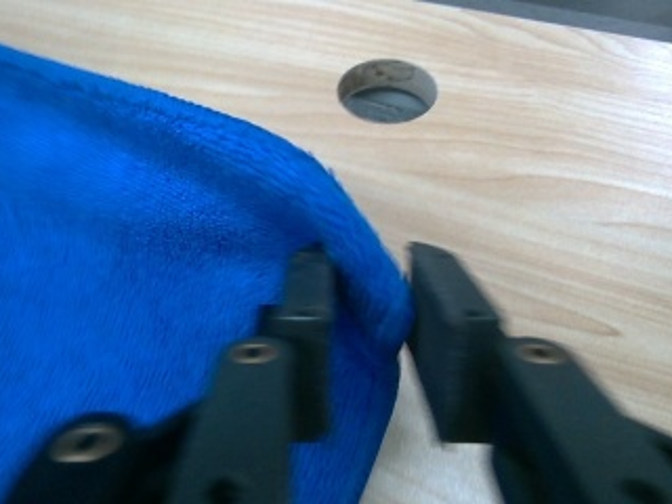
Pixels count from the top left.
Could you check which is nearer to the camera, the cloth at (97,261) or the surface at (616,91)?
the cloth at (97,261)
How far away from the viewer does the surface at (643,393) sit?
147 millimetres
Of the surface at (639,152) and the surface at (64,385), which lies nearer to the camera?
the surface at (64,385)
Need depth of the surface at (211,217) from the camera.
161 millimetres
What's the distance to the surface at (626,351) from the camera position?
155 millimetres
